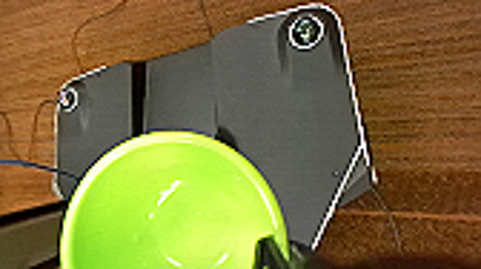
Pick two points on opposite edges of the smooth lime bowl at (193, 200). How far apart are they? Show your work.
Physical span ≈ 10.4 cm
Edges: (73, 200), (276, 200)
Span in pixels = 276 - 73 = 203 px
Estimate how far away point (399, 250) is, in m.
0.64
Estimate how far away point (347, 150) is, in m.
0.38
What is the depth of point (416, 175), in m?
0.56
